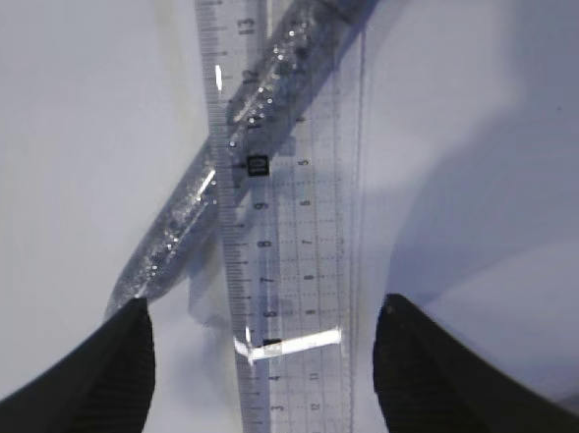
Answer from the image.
[request] Looking at the fingertips, which is closer: the silver glue pen or the ruler? Return JSON.
[reply] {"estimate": "ruler"}
